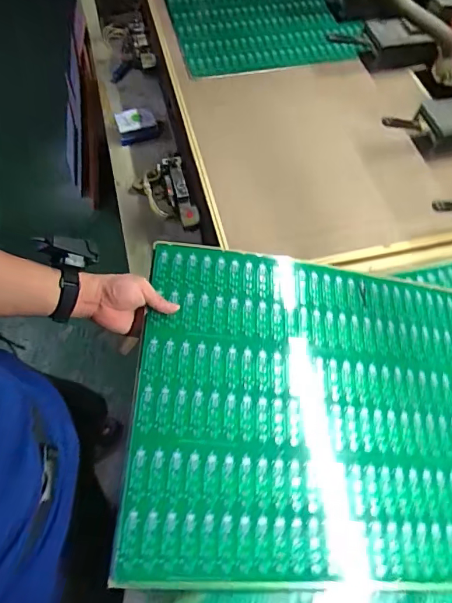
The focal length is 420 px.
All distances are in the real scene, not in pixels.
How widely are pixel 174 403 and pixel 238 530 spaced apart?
17.0 centimetres

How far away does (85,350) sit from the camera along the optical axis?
167.0 cm

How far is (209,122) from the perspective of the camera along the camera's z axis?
116.2 centimetres

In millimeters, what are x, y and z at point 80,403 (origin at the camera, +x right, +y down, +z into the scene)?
(-321, 224, 927)

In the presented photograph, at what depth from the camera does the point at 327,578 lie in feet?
1.75

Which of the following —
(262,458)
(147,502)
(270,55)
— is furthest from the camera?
(270,55)

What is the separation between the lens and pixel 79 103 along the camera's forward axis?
171.4 centimetres

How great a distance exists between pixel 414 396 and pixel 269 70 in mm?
870

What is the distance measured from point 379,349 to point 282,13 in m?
1.08

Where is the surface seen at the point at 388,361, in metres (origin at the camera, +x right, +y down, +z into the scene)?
(0.257, 0.094, 0.680)

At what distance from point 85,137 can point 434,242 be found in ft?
4.92

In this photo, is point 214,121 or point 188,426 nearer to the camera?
point 188,426

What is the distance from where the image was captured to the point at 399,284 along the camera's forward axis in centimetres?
75.0

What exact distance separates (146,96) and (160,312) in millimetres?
1056

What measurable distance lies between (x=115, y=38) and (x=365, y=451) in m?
1.32

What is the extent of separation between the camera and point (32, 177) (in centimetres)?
202.7

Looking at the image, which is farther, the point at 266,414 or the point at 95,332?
the point at 95,332

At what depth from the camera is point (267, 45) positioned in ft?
3.81

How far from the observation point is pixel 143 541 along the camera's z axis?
496 millimetres

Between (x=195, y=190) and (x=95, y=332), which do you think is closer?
(x=195, y=190)

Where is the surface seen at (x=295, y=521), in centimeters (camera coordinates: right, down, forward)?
(8.7, 27.5, 54.7)

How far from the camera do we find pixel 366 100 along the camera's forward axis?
0.96 m

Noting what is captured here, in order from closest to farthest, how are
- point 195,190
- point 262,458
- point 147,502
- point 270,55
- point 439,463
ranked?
1. point 147,502
2. point 262,458
3. point 439,463
4. point 195,190
5. point 270,55
